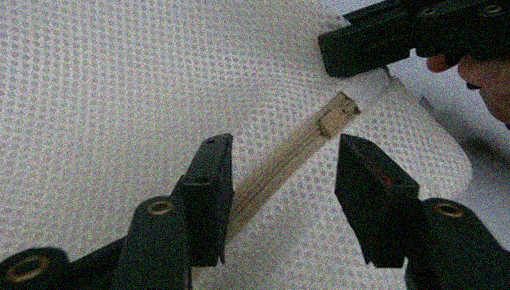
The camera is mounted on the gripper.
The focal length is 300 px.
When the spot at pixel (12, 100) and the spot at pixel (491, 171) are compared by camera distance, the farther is the spot at pixel (491, 171).
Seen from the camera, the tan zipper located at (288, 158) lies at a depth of 15.3 cm.
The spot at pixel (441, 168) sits 16.5 cm from the camera.
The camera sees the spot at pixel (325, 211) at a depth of 13.4 cm.
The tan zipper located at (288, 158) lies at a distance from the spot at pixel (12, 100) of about 13.9 cm.
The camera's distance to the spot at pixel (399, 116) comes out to 17.2 cm.
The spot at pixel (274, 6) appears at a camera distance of 17.2 cm.
